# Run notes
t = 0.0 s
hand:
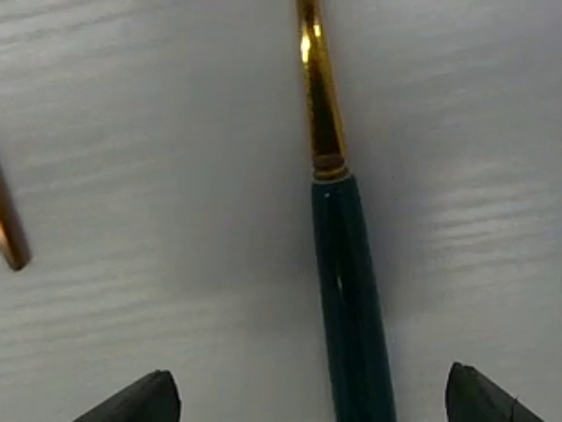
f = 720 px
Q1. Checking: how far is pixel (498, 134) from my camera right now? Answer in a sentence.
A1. It's about 6.4 inches away.

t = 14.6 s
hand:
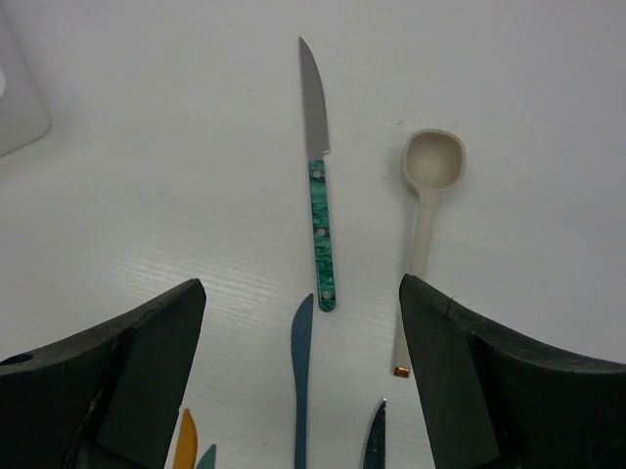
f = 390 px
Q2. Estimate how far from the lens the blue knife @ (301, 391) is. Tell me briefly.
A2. About 10.3 inches from the camera.

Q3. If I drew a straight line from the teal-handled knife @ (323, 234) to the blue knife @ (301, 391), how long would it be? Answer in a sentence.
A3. The distance is about 4.3 inches.

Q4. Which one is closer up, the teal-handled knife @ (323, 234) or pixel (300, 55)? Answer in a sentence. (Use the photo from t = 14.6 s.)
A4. The teal-handled knife @ (323, 234) is nearer the lens.

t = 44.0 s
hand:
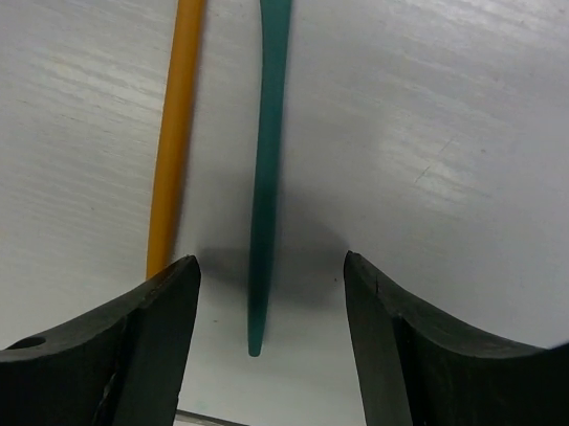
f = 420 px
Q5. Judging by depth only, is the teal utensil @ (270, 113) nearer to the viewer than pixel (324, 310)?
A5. Yes

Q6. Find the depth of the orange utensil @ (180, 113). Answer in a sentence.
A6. That's 5.1 inches.

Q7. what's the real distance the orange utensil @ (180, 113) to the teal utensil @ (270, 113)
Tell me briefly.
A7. Best guess: 1.1 inches.

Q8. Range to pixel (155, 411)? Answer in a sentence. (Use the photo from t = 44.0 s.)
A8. It's roughly 3.9 inches from the lens.

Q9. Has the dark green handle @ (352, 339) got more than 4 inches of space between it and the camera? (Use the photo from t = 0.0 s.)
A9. Yes

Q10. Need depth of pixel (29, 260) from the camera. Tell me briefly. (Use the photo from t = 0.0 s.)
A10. Approximately 6.8 inches.

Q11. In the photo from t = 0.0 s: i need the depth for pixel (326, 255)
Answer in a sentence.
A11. It's 6.5 inches away.

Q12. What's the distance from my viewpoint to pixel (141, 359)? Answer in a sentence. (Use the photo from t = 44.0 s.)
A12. I'd estimate 3.5 inches.

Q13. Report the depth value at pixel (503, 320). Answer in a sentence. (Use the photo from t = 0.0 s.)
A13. I'd say 7.0 inches.

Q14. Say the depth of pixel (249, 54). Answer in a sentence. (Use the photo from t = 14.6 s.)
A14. The depth is 13.1 inches.

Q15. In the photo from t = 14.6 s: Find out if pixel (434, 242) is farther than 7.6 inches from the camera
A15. Yes

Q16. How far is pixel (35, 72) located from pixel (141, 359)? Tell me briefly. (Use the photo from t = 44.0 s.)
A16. Just about 3.7 inches.

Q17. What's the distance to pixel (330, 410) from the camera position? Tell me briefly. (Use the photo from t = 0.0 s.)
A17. Approximately 7.4 inches.

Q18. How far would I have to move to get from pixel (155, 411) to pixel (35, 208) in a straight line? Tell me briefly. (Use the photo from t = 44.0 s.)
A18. Somewhere around 3.5 inches.

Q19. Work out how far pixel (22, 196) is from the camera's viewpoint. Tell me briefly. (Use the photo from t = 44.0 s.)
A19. Roughly 5.7 inches from the viewpoint.

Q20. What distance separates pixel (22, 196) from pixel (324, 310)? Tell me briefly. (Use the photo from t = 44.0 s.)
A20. Straight line: 4.7 inches.

